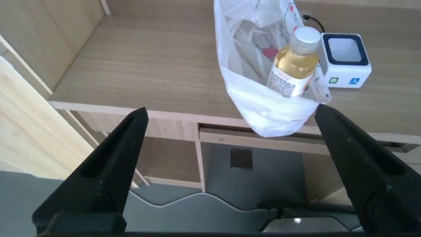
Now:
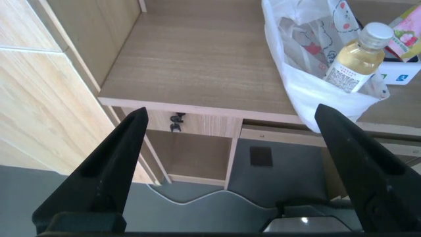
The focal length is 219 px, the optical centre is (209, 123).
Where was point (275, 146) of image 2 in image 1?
[257, 148]
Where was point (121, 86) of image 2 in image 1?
[73, 90]
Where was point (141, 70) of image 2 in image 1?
[95, 73]
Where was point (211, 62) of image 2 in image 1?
[167, 66]
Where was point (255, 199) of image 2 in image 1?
[233, 201]
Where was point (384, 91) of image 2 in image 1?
[327, 95]
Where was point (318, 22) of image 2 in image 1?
[277, 24]
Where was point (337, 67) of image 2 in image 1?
[274, 71]
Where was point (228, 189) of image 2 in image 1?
[206, 191]
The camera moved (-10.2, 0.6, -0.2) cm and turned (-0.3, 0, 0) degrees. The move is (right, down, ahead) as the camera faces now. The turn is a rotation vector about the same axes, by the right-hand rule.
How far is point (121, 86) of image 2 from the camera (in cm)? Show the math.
In image 1: (73, 90)
Lens distortion: small
Without the rotation = (73, 90) rotated by (0.3, 0, 0) degrees = (73, 89)
Parallax in x = 73 − 121 = -48 px
Pixels from centre = 73 − 209 = -136 px
Depth = (focal length × move right − pixels from centre × move ahead) / parallax = (219 × (-10.2) − (-136) × (-0.2)) / (-48) = (-2233.8 − 27.2) / (-48) = -2261 / (-48) = 47.1 cm
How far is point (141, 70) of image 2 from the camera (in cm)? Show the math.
In image 1: (95, 73)
Lens distortion: small
Without the rotation = (95, 73) rotated by (0.3, 0, 0) degrees = (95, 72)
Parallax in x = 95 − 141 = -46 px
Pixels from centre = 95 − 209 = -114 px
Depth = (focal length × move right − pixels from centre × move ahead) / parallax = (219 × (-10.2) − (-114) × (-0.2)) / (-46) = (-2233.8 − 22.8) / (-46) = -2256.6 / (-46) = 49.1 cm
